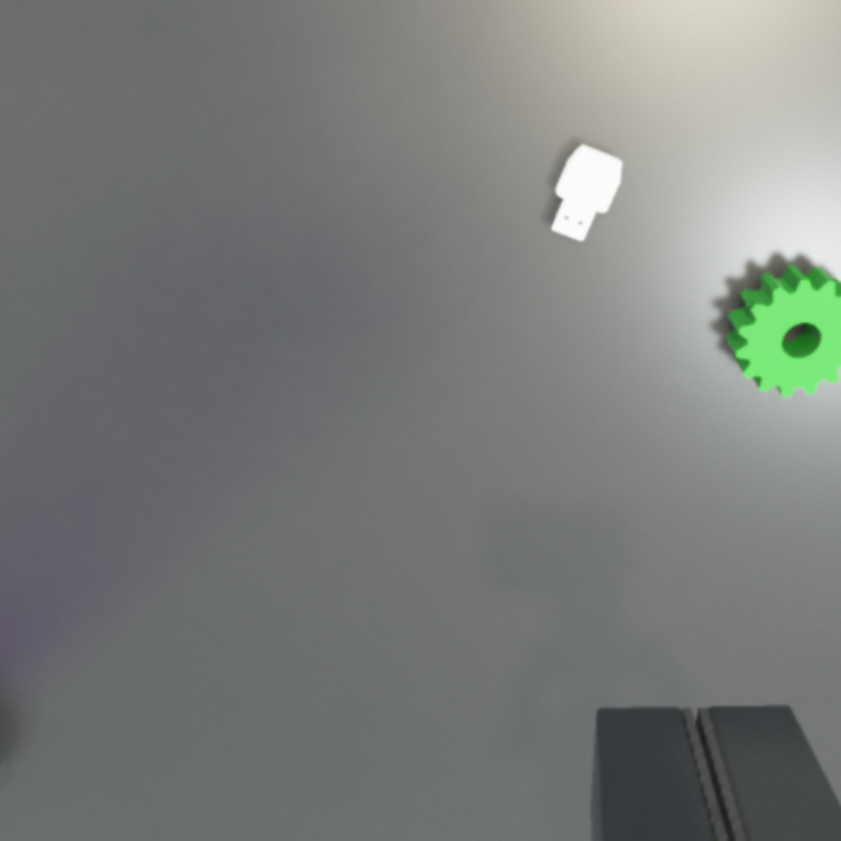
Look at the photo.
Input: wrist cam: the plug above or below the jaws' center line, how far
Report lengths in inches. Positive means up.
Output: +0.4
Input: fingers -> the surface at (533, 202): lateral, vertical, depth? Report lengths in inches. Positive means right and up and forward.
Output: (-0.2, +0.2, +9.0)
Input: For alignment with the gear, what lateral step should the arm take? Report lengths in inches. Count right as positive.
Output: +3.8
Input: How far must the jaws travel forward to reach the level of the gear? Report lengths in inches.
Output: 8.5
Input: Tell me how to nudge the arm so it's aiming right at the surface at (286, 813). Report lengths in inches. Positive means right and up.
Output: (-5.2, -13.4)
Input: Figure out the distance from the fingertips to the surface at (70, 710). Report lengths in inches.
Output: 16.5
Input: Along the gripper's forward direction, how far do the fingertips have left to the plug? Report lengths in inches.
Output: 8.7
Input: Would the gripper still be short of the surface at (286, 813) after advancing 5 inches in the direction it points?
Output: yes
